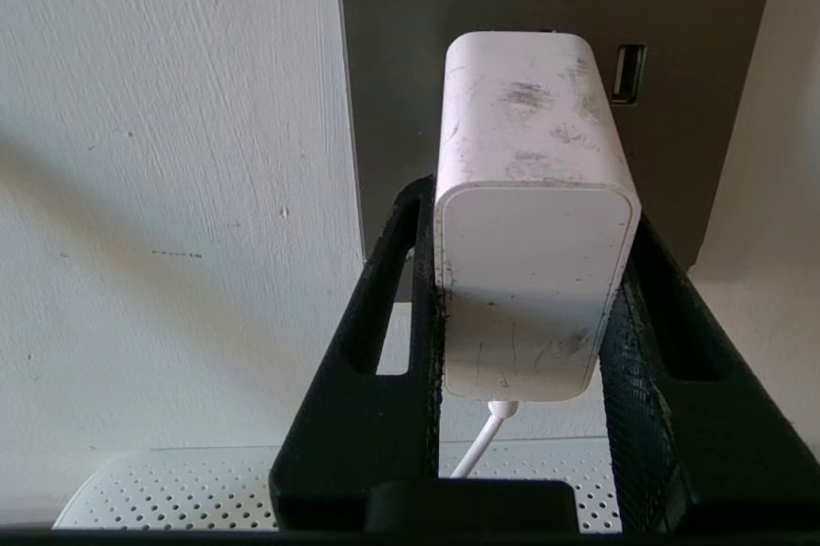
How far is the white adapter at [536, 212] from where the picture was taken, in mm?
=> Roughly 91 mm from the viewpoint.
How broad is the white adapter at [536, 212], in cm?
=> I'd put it at 3.1 cm.
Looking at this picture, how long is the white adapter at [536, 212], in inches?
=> Roughly 2.9 in at its longest.
